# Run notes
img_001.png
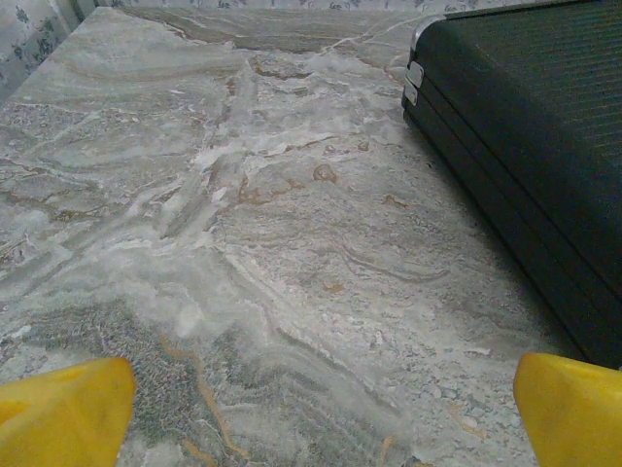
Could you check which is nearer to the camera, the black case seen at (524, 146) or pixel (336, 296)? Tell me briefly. The black case seen at (524, 146) is closer to the camera.
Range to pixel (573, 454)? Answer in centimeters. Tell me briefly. 7.3 centimeters from the camera.
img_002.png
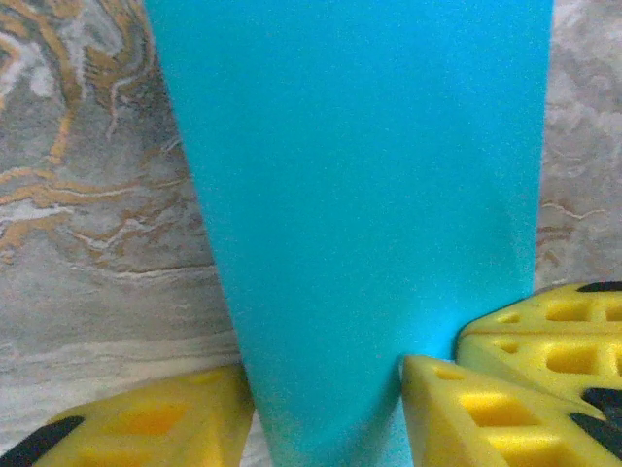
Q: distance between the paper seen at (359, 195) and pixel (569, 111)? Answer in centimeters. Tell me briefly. It comes to 6.9 centimeters.
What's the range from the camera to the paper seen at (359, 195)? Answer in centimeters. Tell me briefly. That's 7.6 centimeters.
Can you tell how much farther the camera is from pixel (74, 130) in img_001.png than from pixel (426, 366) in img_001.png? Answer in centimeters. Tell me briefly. Roughly 9.9 centimeters farther from the camera.
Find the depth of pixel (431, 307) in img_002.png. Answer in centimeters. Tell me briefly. Its depth is about 9.6 centimeters.
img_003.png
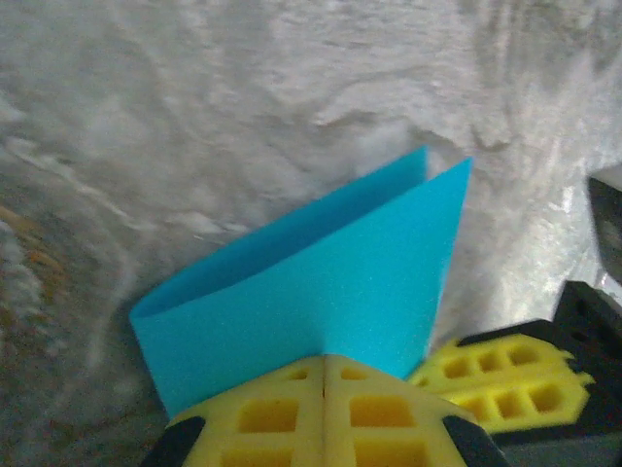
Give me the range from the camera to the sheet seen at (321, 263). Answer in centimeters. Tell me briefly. 9.1 centimeters or so.
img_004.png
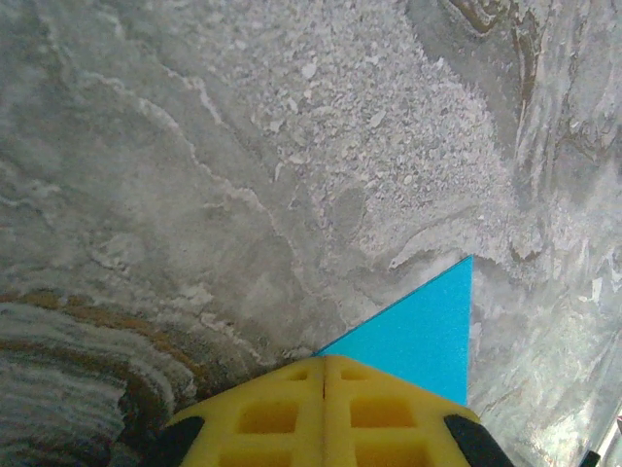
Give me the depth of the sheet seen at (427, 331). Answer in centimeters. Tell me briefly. 12.7 centimeters from the camera.
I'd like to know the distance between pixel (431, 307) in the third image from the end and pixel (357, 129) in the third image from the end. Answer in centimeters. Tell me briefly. Roughly 5.0 centimeters in a straight line.
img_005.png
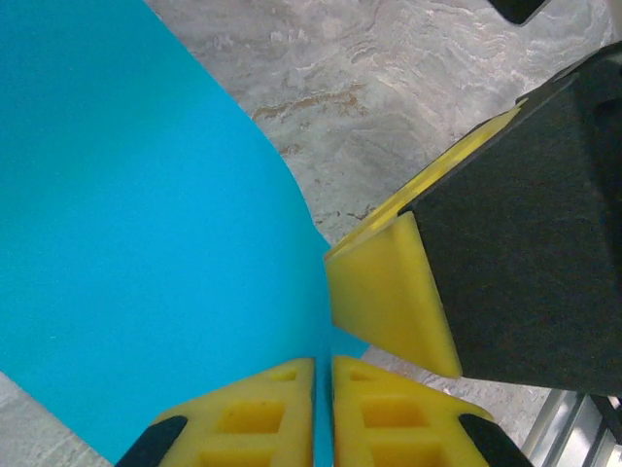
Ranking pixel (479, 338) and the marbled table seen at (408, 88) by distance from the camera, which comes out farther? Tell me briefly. The marbled table seen at (408, 88) is the farther one.
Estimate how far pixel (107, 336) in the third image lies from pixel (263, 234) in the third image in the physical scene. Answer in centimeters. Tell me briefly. Estimated: 3.4 centimeters.
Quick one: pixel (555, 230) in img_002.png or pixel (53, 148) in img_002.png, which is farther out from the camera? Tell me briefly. I'd go with pixel (555, 230) in img_002.png.
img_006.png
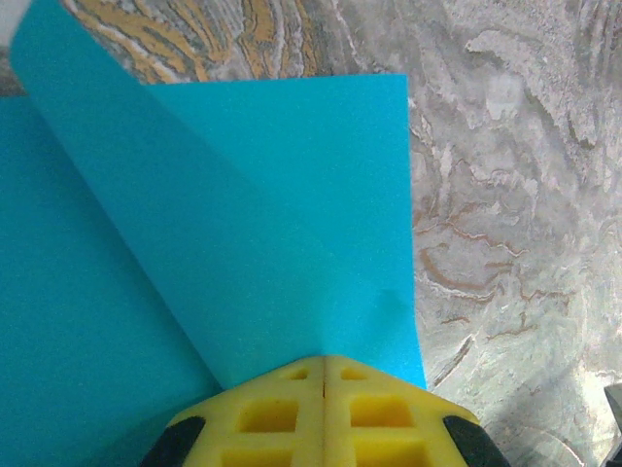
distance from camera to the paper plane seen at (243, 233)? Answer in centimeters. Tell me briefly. 7.2 centimeters.
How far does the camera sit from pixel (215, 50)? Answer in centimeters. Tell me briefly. Looks like 6.5 centimeters.
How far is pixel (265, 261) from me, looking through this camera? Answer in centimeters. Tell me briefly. Somewhere near 7.6 centimeters.
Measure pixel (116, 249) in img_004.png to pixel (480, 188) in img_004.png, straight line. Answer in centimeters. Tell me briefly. 11.7 centimeters
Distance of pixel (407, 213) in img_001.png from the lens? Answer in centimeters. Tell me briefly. Looks like 20.2 centimeters.
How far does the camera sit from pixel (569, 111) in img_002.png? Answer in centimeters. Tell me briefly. 10.1 centimeters.
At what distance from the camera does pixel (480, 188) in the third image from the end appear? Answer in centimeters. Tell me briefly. The camera is 13.2 centimeters from pixel (480, 188) in the third image from the end.
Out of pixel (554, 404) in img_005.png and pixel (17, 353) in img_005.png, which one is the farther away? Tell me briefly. It's pixel (554, 404) in img_005.png.
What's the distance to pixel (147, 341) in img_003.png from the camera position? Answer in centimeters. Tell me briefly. 6.6 centimeters, roughly.
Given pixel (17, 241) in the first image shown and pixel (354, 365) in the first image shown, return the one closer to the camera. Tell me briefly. Pixel (354, 365) in the first image shown is the nearer one.
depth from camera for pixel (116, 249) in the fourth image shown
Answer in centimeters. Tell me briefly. Approximately 5.8 centimeters.
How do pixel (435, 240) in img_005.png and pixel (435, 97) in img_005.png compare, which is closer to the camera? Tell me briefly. Pixel (435, 240) in img_005.png, by the look of it.
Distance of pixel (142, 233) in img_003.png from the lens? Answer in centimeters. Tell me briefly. Roughly 6.3 centimeters from the viewpoint.
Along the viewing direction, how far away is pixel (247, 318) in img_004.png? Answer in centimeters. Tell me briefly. 7.7 centimeters.
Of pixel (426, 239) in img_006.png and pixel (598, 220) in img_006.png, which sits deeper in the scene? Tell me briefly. Looks like pixel (598, 220) in img_006.png.
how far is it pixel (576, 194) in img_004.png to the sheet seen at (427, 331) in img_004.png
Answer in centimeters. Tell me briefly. ~14.3 centimeters
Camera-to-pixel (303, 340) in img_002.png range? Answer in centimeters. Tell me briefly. Its depth is about 7.8 centimeters.
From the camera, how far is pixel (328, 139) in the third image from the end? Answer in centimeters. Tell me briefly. Approximately 8.3 centimeters.
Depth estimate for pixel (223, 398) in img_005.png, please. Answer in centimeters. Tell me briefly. 7.0 centimeters from the camera.
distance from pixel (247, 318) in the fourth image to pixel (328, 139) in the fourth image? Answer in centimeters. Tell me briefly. The distance is about 4.1 centimeters.
